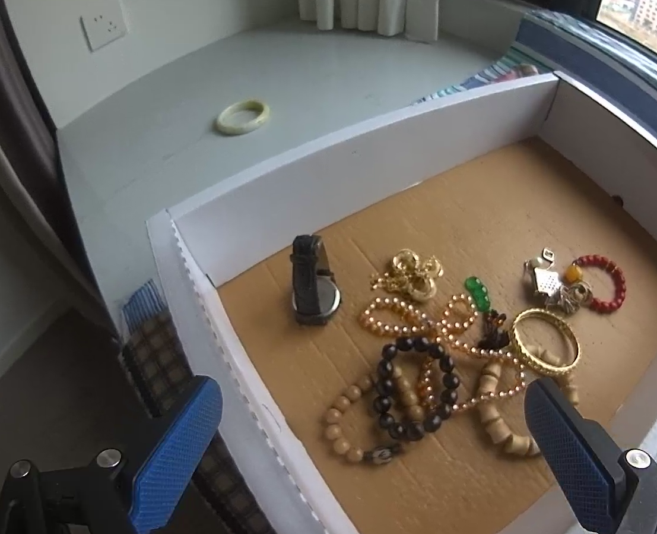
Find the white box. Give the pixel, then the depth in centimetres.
(362,150), 29.2 cm
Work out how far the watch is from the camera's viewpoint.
25.7 cm
